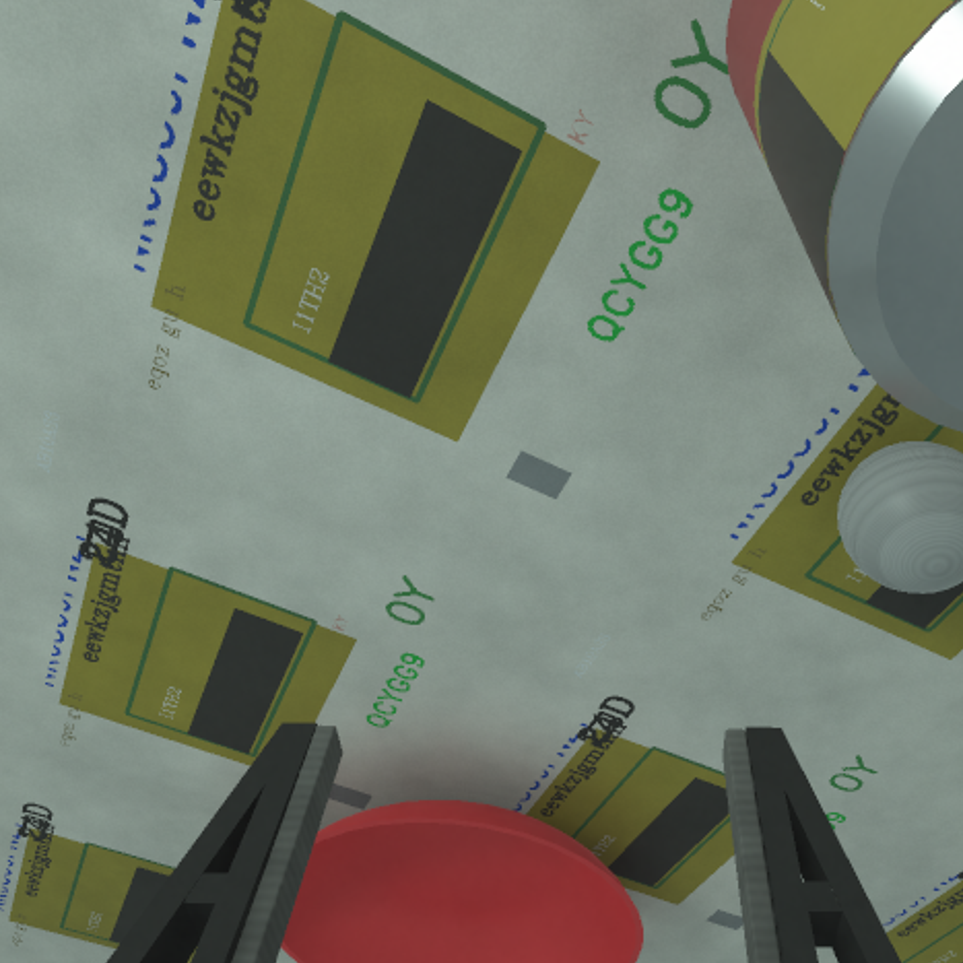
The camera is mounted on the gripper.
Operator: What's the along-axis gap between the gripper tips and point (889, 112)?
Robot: 0.018 m
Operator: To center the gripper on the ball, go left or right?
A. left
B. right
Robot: B
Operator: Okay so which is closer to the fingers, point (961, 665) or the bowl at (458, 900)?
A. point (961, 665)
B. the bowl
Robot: A
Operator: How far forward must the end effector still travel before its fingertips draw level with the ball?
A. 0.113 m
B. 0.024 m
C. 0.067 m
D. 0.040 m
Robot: A
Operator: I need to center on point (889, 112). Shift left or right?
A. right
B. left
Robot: A
